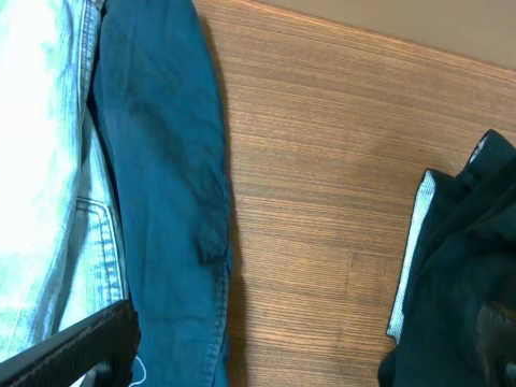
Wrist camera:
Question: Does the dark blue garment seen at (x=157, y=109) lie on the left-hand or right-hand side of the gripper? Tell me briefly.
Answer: Easy: left.

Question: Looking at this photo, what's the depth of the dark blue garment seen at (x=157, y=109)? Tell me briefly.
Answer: It's about 32.6 cm away.

